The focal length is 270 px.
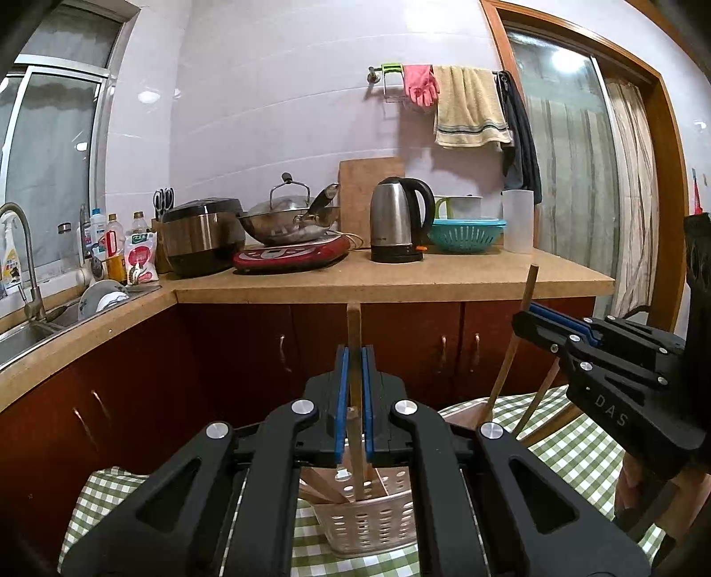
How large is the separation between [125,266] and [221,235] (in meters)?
0.411

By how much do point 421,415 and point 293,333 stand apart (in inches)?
22.02

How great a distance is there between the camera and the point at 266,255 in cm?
69.7

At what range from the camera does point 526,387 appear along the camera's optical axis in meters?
0.557

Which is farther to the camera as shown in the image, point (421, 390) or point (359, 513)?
point (421, 390)

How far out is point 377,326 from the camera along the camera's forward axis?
56.4 cm

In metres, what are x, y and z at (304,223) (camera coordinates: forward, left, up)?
(0.741, 0.142, 0.175)

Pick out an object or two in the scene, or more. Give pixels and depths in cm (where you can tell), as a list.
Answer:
- green checked tablecloth (573, 453)
- kitchen counter (400, 275): 59.3 cm
- kettle (398, 220): 70.7 cm
- upright wooden chopstick (353, 324): 11.2 cm
- sink (26, 329)
- white perforated utensil basket (373, 524)

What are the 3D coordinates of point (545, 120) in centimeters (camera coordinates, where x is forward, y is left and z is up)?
(101.5, -104.2, 91.3)

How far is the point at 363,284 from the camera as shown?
0.541 meters

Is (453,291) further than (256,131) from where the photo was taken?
No

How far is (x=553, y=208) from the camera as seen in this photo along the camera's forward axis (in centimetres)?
114.7

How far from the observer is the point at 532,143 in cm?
78.2

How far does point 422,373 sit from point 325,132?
970mm

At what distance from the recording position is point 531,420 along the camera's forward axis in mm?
345

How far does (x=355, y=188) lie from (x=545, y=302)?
781mm

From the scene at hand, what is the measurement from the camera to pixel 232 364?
2.185 ft

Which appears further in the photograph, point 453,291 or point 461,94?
point 461,94
